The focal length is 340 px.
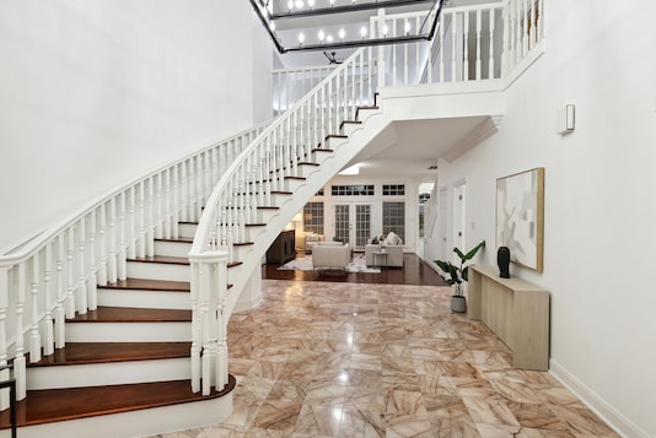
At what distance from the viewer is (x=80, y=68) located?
283cm

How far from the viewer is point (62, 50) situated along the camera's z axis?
8.77 ft

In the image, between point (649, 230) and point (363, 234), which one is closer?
point (649, 230)

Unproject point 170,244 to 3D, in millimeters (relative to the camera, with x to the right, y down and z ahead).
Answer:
(-1624, 267, 3483)

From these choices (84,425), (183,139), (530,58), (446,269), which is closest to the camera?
(84,425)

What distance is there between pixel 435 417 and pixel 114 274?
9.11 feet

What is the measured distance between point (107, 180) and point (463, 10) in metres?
4.29

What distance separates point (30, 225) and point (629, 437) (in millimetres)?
4157

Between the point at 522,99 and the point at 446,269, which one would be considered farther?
the point at 446,269

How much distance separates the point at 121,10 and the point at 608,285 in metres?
4.62

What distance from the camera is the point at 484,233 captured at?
4.71m

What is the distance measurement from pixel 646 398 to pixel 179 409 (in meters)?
2.72

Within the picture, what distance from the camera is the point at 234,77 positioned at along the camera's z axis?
4.98 m

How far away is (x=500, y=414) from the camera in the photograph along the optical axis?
234 cm

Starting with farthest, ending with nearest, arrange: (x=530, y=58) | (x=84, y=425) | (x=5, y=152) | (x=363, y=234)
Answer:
(x=363, y=234)
(x=530, y=58)
(x=5, y=152)
(x=84, y=425)

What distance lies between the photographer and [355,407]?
7.85 ft

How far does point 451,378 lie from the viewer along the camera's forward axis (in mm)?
2848

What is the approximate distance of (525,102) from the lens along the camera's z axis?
3506mm

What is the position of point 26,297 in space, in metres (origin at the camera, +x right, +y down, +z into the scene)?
(-2.24, 0.59, 2.49)

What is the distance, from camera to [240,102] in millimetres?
5051

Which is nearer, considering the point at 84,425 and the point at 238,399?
the point at 84,425

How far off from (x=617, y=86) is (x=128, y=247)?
3.97 meters

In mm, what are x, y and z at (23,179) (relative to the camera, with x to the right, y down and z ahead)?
(-2157, -277, 2389)
